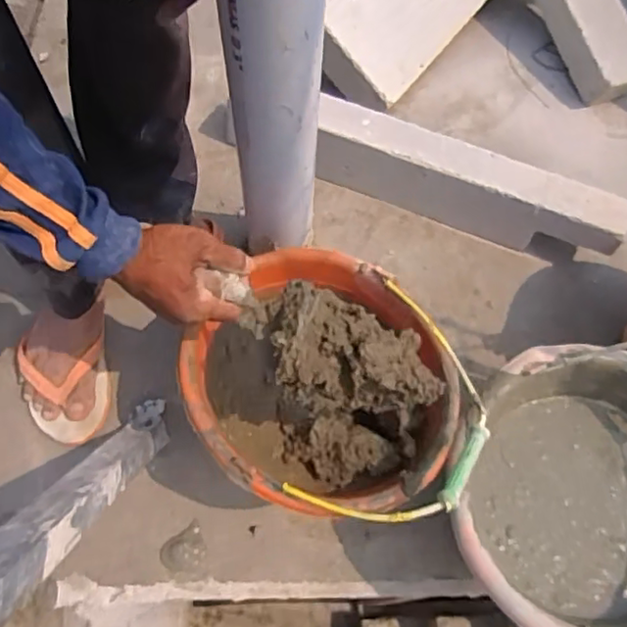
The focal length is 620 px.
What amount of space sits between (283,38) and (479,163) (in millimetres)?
509

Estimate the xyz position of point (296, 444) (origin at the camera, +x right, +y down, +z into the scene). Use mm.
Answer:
(-19, 138, 686)

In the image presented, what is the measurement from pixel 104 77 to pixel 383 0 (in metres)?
0.566

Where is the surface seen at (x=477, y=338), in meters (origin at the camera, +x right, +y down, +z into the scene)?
(0.230, 0.033, 0.887)

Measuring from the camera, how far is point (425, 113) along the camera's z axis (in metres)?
1.108

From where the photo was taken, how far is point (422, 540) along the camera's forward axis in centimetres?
77.3

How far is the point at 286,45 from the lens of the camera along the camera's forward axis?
0.471 meters

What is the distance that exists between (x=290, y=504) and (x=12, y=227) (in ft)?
1.117

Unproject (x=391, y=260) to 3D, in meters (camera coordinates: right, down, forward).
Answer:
(0.117, -0.082, 0.938)

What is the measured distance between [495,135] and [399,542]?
677 millimetres

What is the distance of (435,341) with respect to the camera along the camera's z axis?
2.141 feet

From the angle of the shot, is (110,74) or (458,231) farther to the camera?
(458,231)

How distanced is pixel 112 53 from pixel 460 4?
2.385 feet

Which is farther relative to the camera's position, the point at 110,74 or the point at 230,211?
the point at 230,211

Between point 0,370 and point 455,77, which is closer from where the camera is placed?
point 0,370

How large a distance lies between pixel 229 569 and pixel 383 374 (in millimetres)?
370

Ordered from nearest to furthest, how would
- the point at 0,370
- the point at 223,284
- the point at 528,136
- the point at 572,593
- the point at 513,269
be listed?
1. the point at 223,284
2. the point at 572,593
3. the point at 0,370
4. the point at 513,269
5. the point at 528,136

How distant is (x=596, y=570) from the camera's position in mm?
661

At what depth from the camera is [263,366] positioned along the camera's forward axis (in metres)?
0.726

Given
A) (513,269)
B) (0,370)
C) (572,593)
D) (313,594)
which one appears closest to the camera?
(572,593)

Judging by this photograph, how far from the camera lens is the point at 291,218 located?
2.493 feet

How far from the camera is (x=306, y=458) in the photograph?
0.678 metres

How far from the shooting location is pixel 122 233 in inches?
19.36
